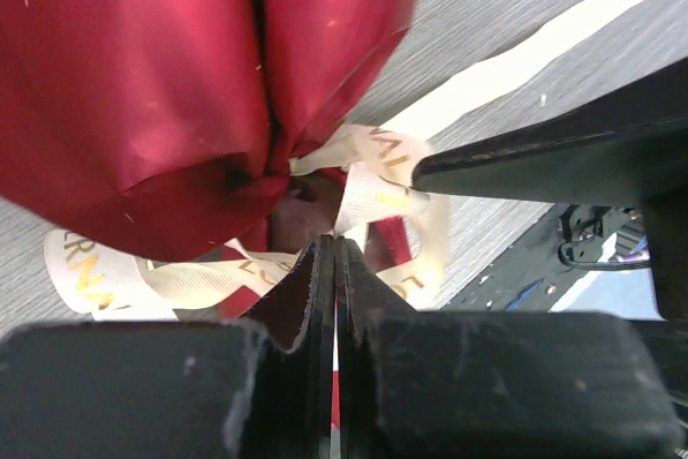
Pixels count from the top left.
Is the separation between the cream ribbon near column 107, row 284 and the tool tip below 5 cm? No
